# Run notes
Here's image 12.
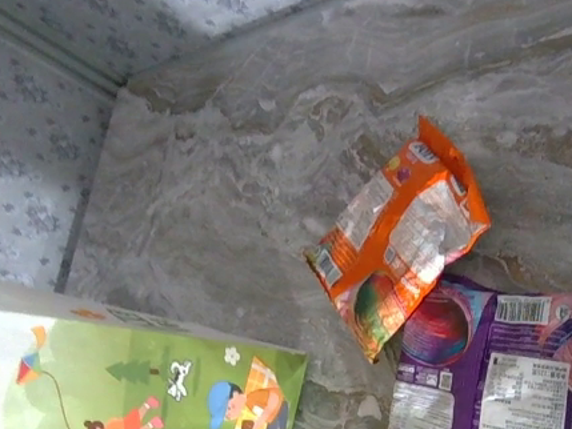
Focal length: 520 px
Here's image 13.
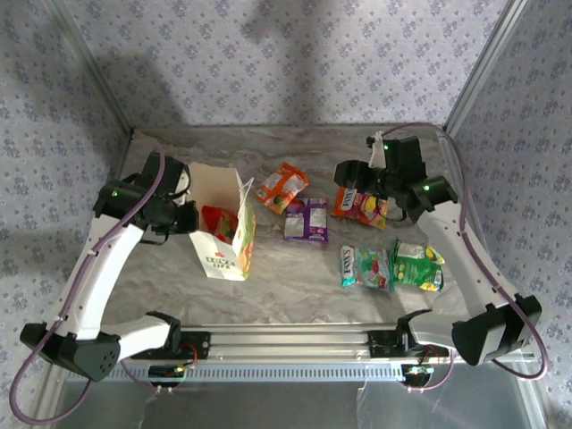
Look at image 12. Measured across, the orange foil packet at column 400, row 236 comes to 15.0 cm.
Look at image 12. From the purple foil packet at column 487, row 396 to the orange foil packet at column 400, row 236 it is 12.8 cm.
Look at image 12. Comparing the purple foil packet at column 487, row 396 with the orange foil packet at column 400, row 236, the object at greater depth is the orange foil packet.
